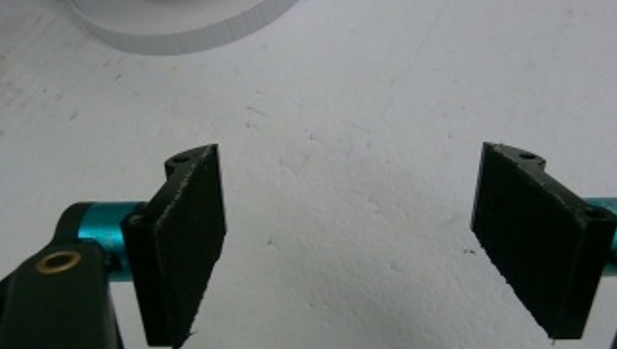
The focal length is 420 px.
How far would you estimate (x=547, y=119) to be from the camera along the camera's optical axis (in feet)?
0.611

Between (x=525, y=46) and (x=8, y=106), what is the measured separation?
0.926 feet

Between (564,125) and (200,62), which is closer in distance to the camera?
(564,125)

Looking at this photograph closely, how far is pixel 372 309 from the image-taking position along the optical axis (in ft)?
0.513

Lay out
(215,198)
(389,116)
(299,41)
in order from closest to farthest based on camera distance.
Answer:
(215,198) < (389,116) < (299,41)

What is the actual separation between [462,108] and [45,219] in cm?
20.5

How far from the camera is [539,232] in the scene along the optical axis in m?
0.083

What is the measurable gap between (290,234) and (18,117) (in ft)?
0.571

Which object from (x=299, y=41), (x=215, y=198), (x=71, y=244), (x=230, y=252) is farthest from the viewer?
(x=299, y=41)

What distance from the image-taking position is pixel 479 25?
0.220m

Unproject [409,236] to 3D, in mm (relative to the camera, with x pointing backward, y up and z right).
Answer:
(-169, -26, 41)

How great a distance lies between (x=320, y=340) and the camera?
0.504 feet

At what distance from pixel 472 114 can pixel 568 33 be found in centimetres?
7.1

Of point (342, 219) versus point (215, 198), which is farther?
point (342, 219)

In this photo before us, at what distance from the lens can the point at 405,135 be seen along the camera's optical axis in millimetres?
193

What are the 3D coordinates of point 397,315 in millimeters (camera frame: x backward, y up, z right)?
(-154, -53, 34)

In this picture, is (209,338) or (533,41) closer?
(209,338)

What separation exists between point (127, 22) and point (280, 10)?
0.288 feet

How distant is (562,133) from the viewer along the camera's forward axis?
0.182 metres

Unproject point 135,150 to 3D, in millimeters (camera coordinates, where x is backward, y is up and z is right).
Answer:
(-211, 12, -87)

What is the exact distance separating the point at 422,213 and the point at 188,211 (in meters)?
0.111

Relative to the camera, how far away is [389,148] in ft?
0.625

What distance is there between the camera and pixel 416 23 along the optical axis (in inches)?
8.93
